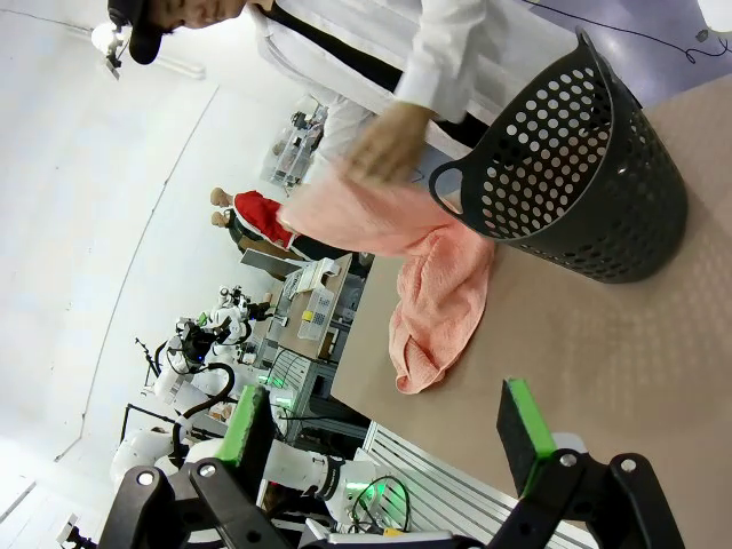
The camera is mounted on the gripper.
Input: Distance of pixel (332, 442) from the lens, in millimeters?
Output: Roughly 2464 mm from the viewpoint.
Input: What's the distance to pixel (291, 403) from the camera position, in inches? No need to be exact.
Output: Roughly 83 in.
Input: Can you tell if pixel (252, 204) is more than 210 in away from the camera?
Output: No
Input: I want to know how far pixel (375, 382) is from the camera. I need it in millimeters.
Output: 1009 mm.
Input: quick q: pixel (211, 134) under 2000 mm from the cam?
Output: No
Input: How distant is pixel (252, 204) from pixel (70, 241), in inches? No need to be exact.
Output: Roughly 79 in in a straight line.
